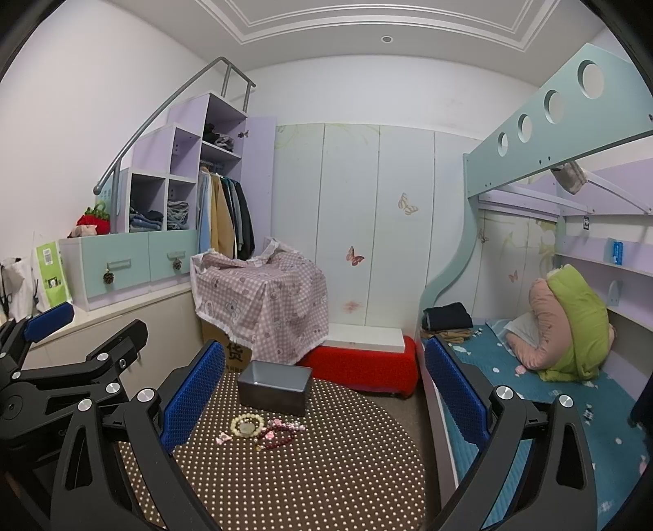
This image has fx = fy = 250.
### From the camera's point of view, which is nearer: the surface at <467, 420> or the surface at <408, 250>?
surface at <467, 420>

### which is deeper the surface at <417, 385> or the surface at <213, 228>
surface at <417, 385>

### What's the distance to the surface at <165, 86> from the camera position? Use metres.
1.16

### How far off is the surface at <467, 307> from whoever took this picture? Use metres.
1.61

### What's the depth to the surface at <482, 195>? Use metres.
1.43

